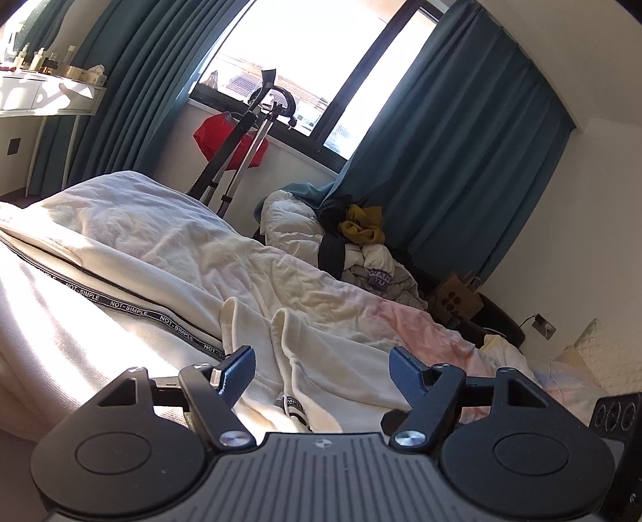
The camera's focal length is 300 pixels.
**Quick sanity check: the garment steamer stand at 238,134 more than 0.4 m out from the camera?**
Yes

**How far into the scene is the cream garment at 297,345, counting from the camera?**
0.34 m

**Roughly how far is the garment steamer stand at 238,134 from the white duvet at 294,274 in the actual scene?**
0.51 m

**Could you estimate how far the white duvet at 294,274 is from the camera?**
0.58 m

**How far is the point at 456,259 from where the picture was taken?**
1.94 m

